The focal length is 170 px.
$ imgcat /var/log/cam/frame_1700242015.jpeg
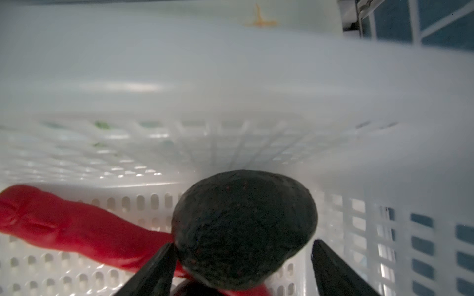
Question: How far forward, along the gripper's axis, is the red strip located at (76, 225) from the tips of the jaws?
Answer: 1.2cm along the approach axis.

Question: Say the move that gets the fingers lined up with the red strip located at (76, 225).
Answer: That's 9.8cm left and 0.7cm up.

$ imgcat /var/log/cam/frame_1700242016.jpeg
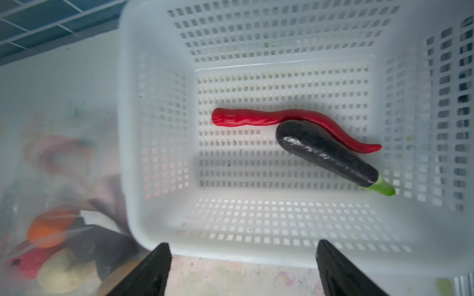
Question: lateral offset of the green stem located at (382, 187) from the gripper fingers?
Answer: 17.9cm right or so.

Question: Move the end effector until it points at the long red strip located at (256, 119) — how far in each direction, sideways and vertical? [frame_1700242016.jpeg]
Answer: Roughly 2.5cm right and 2.1cm up.

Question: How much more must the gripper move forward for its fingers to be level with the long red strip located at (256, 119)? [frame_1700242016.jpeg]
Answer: Approx. 17.6cm.

